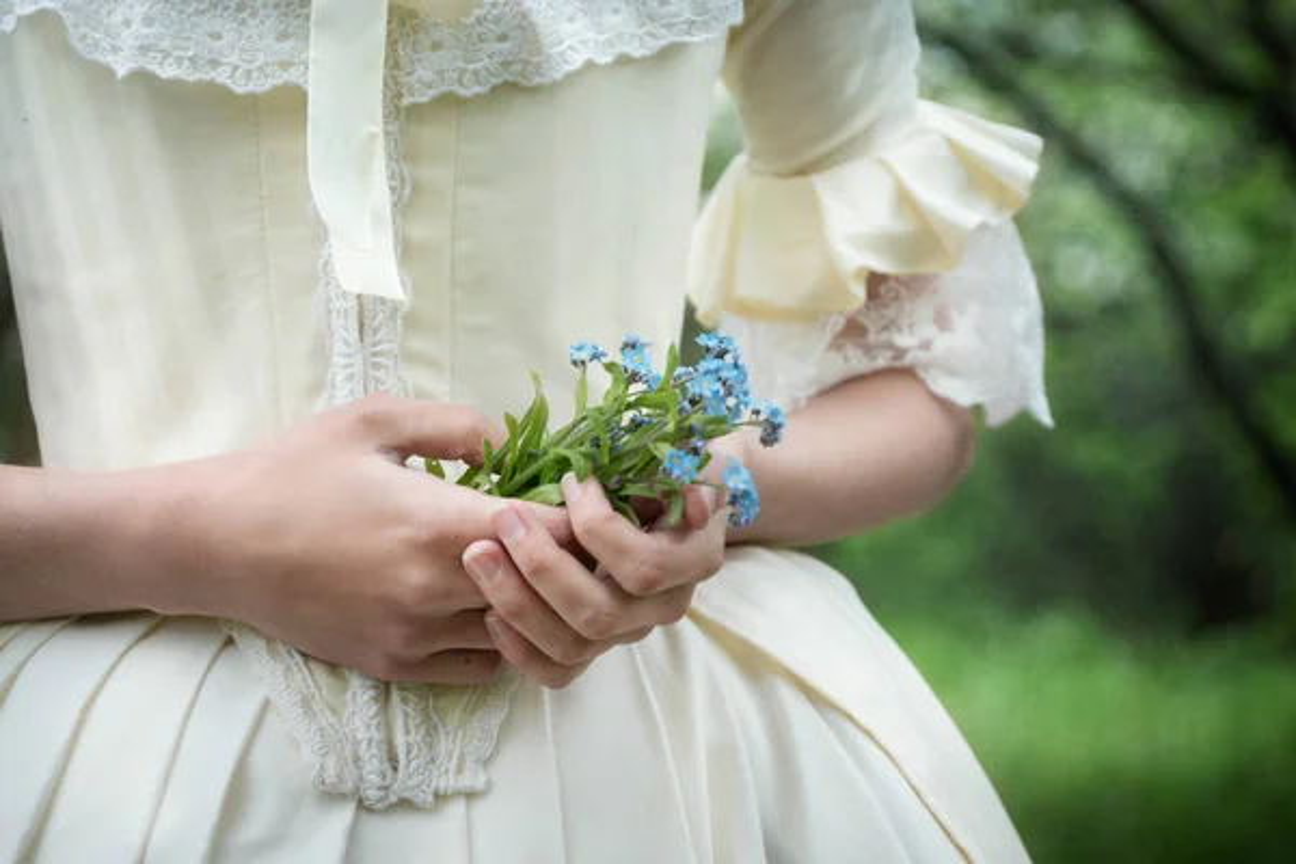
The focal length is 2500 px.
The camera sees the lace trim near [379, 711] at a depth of 0.907 meters.
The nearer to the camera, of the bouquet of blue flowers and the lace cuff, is the bouquet of blue flowers.
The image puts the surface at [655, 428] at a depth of 0.856 meters.
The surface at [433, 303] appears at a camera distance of 0.955 meters.
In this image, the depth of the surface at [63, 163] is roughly 0.950 meters.
